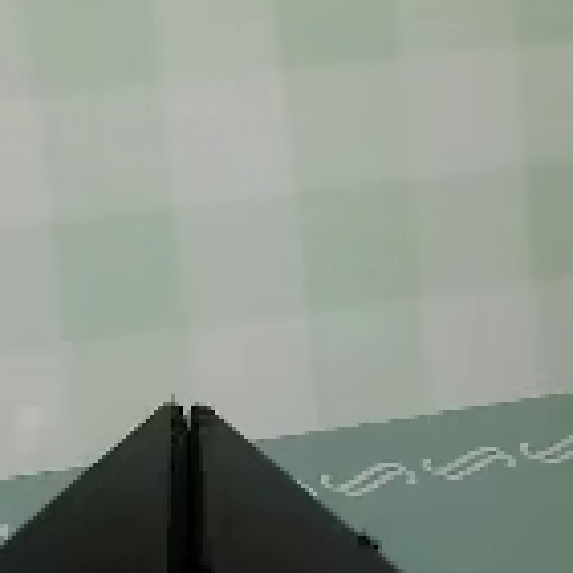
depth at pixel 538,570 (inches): 13.4
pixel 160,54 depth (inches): 11.8
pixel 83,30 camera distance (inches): 11.6
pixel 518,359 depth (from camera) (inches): 13.1
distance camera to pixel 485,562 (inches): 13.2
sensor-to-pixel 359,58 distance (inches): 12.4
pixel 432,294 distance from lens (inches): 12.8
